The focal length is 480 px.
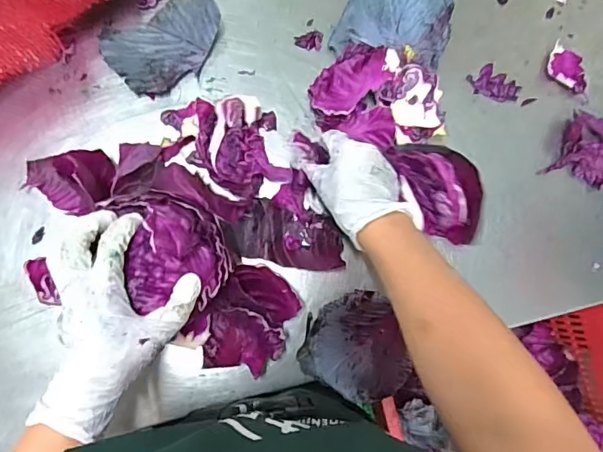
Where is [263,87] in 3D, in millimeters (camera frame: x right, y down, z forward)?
(-45, -162, 567)

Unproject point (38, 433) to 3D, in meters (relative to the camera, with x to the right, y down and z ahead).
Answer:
(-0.201, 0.158, 0.364)

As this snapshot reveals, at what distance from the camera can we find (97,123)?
545mm

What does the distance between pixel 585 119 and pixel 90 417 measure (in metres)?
0.601

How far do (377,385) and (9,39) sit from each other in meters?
0.497

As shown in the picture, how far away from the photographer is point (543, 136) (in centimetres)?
58.2

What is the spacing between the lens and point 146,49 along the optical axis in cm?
55.3

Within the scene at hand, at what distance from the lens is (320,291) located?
54.6 cm

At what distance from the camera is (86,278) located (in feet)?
1.267

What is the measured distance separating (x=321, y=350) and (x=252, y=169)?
21.3 cm

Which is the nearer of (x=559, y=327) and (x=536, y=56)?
(x=536, y=56)

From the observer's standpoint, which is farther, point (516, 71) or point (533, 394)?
point (516, 71)

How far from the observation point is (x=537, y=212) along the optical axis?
0.574 metres

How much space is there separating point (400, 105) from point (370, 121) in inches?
1.52

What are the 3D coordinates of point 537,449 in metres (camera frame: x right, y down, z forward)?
(0.147, 0.140, 0.310)

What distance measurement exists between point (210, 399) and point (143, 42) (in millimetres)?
409

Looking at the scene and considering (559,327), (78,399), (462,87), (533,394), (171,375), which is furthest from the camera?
(559,327)

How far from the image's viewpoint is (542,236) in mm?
570

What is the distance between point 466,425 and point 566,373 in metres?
0.646

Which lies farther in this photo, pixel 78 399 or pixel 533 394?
pixel 78 399

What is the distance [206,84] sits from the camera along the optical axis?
1.837 ft

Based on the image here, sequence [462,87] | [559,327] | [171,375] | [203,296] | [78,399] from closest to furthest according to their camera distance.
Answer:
1. [78,399]
2. [203,296]
3. [171,375]
4. [462,87]
5. [559,327]

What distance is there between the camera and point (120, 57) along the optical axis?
0.548 meters
